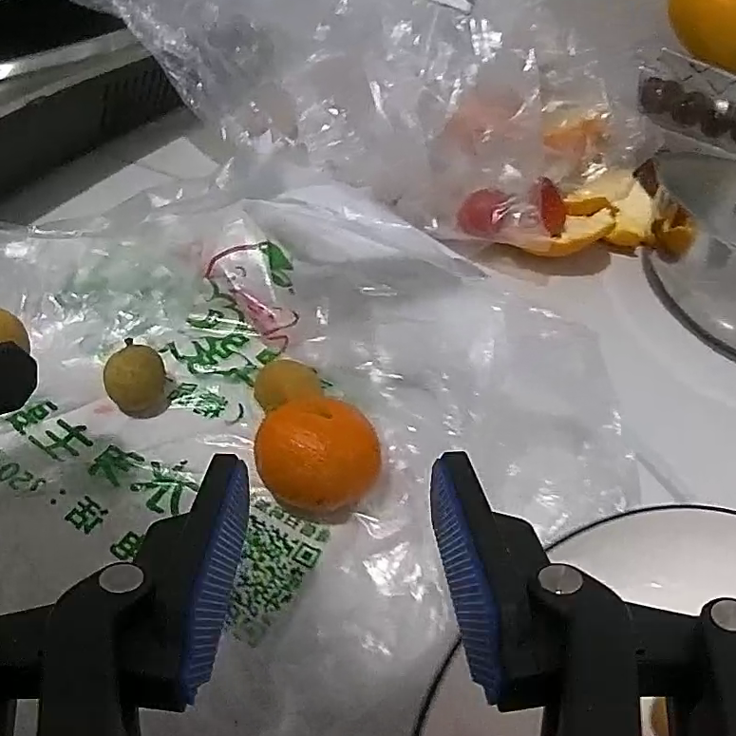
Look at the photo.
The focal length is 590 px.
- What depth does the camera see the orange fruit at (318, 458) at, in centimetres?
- about 17.1 cm
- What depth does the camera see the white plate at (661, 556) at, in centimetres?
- about 15.3 cm
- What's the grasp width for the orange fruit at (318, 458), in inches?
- about 1.5 in
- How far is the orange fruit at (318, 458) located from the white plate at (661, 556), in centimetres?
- about 11.5 cm
